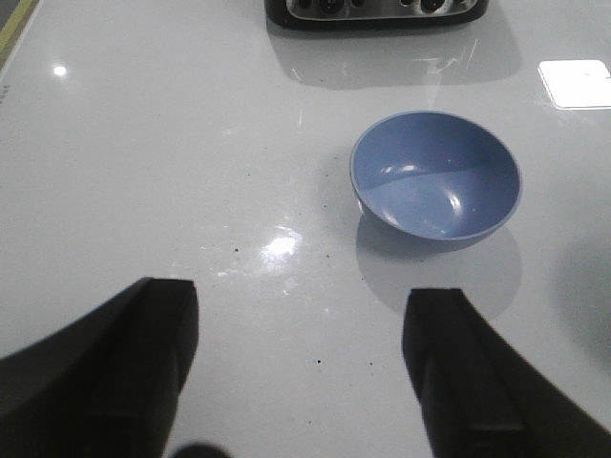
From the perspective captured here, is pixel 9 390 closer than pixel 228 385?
Yes

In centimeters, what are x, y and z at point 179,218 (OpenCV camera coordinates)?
(-11.4, 0.9, 42.1)

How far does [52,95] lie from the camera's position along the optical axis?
520mm

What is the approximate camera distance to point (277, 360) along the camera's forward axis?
0.345 metres

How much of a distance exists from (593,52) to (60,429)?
63.6 centimetres

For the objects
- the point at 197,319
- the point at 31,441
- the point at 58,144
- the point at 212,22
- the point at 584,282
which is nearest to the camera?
the point at 31,441

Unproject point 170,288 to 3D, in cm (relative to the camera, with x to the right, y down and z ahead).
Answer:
(-3.1, 1.9, 10.8)

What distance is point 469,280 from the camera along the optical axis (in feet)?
1.248

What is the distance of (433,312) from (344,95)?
0.436 meters

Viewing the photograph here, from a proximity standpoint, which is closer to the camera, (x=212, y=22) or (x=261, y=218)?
(x=261, y=218)

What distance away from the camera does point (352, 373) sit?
1.110 feet

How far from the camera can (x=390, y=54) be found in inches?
21.66

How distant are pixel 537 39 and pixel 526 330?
373 mm

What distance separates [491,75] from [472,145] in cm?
15.8

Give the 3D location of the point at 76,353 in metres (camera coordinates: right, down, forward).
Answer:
(-0.038, 0.024, 0.078)

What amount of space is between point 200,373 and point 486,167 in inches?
11.24

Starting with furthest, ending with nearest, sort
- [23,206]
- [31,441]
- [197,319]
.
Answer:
1. [23,206]
2. [197,319]
3. [31,441]

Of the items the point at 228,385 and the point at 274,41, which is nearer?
the point at 228,385

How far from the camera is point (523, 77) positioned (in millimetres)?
522

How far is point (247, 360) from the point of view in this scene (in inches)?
13.60

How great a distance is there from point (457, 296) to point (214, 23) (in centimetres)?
56.9

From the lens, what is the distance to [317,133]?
47.9 cm

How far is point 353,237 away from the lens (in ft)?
1.331
